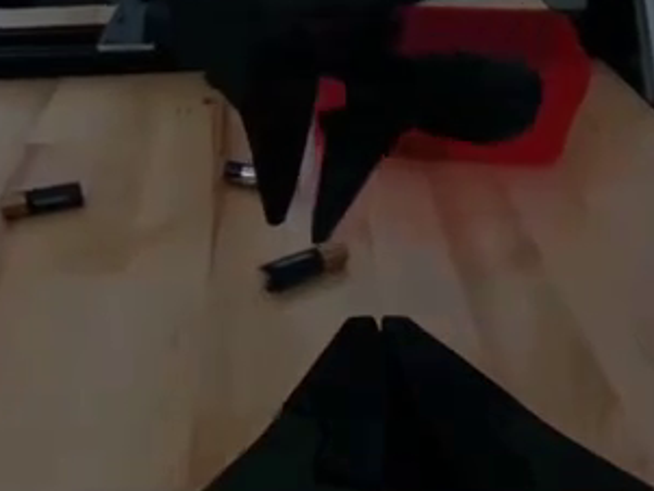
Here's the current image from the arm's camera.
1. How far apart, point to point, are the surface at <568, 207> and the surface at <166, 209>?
0.248 metres.
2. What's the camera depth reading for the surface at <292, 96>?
0.302 metres.
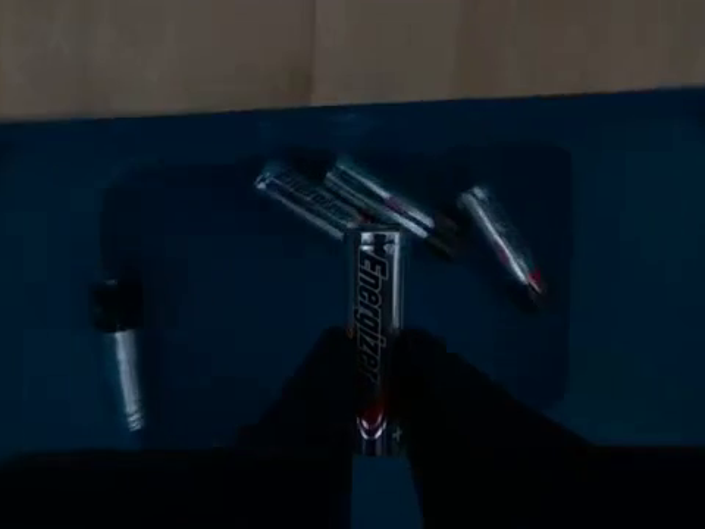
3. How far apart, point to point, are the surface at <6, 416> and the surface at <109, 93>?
0.114 metres.
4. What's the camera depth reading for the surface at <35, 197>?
0.144 metres.
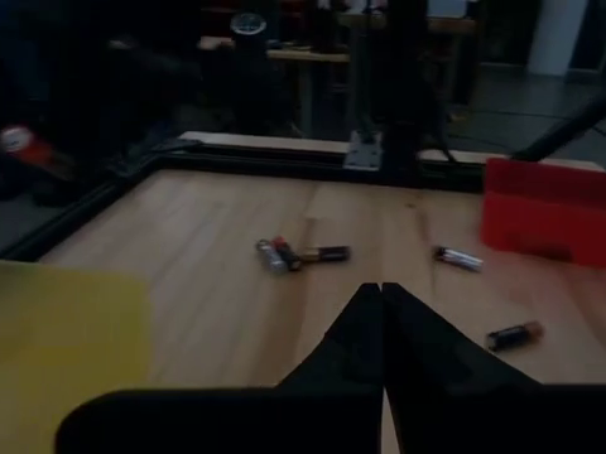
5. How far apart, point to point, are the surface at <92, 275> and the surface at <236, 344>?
0.113 metres.
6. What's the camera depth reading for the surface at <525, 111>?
3.670 metres.
